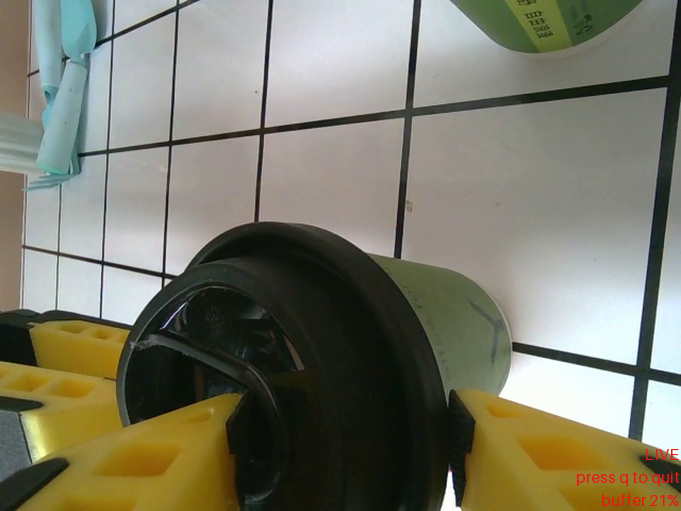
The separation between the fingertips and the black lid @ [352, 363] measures 0.02 meters.
